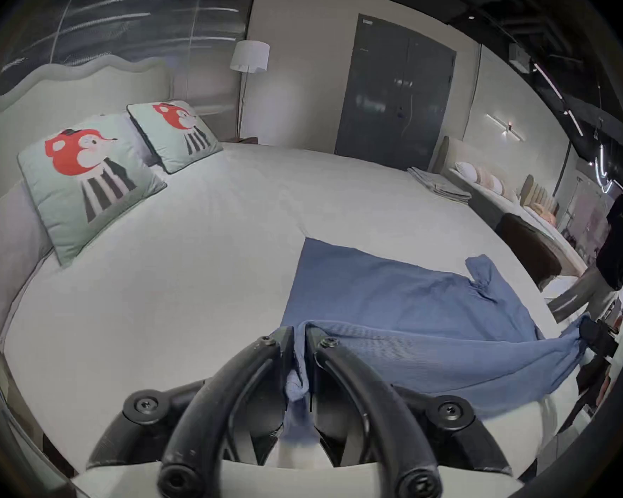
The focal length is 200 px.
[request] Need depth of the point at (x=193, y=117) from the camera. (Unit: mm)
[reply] It's 732 mm away.
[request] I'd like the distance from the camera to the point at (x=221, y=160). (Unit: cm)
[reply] It's 79 cm away.
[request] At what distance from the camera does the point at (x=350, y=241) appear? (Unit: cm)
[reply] About 44 cm.
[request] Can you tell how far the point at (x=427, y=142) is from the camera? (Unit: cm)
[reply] It's 231 cm away.
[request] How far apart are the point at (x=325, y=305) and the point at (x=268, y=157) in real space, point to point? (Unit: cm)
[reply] Around 81 cm.
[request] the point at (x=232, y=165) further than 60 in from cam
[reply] Nope
